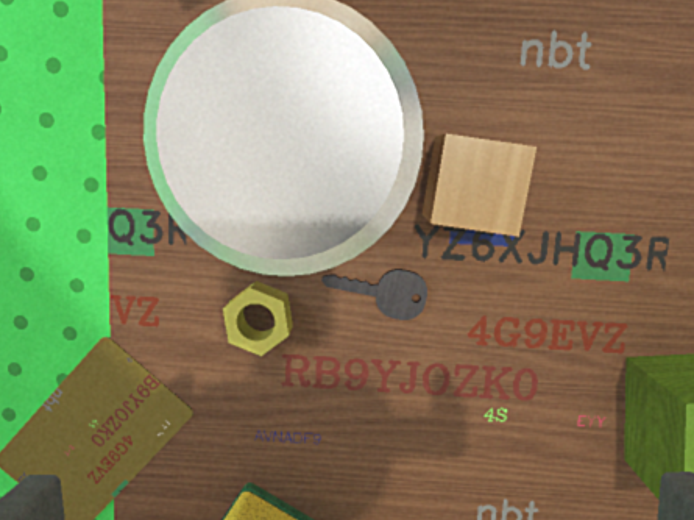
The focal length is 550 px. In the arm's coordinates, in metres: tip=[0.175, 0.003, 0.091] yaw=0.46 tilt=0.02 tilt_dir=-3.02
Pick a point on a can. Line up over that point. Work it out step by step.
Can: pixel (283, 131)
Spot straight below the gripper: (363, 293)
Gap right in the image ≈ -0.013 m
Gap up in the image ≈ 0.063 m
Image right, in the arm's axes = (cos(yaw), sin(yaw)) = (cos(0.46), sin(0.46)) = (0.896, 0.444)
Image up, in the arm's axes = (-sin(yaw), cos(yaw)) = (-0.444, 0.896)
Move = gap right * image right + gap up * image up = -0.013 * (0.896, 0.444) + 0.063 * (-0.444, 0.896) = (-0.040, 0.051) m
New position = tip + move = (0.175, 0.003) + (-0.040, 0.051) = (0.135, 0.054) m
Length of the move = sqrt((-0.040)^2 + 0.051^2) = 0.065 m
Lined up already (within 0.02 m)? 0.065 >= 0.02, so no
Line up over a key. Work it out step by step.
Key: pixel (389, 292)
Spot straight below the gripper: (363, 293)
Gap right in the image ≈ 0.011 m
Gap up in the image ≈ 0.000 m
Image right, in the arm's axes = (cos(yaw), sin(yaw)) = (cos(0.46), sin(0.46)) = (0.896, 0.444)
Image up, in the arm's axes = (-sin(yaw), cos(yaw)) = (-0.444, 0.896)
Move = gap right * image right + gap up * image up = 0.011 * (0.896, 0.444) + 0.000 * (-0.444, 0.896) = (0.010, 0.005) m
New position = tip + move = (0.175, 0.003) + (0.010, 0.005) = (0.185, 0.008) m
Length of the move = sqrt(0.010^2 + 0.005^2) = 0.011 m
Lined up already (within 0.02 m)? 0.011 < 0.02, so yes
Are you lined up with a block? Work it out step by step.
Block: pixel (478, 183)
Spot straight below the gripper: (363, 293)
Gap right in the image ≈ 0.042 m
Gap up in the image ≈ 0.048 m
Image right, in the arm's axes = (cos(yaw), sin(yaw)) = (cos(0.46), sin(0.46)) = (0.896, 0.444)
Image up, in the arm's axes = (-sin(yaw), cos(yaw)) = (-0.444, 0.896)
Move = gap right * image right + gap up * image up = 0.042 * (0.896, 0.444) + 0.048 * (-0.444, 0.896) = (0.016, 0.062) m
New position = tip + move = (0.175, 0.003) + (0.016, 0.062) = (0.191, 0.065) m
Length of the move = sqrt(0.016^2 + 0.062^2) = 0.064 m
Lined up (within 0.02 m)? 0.064 >= 0.02, so no
